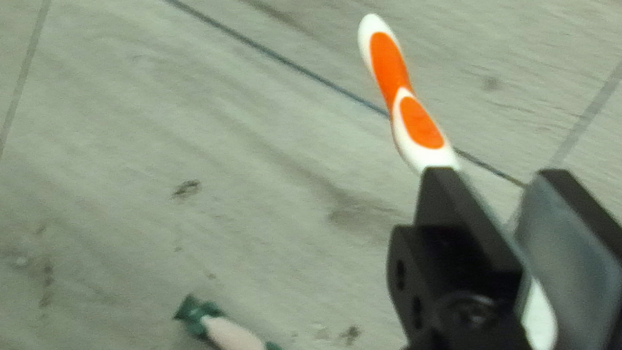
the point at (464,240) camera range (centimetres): 13.4
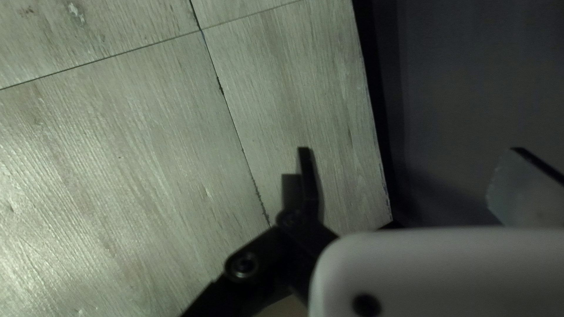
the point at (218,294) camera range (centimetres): 9.2
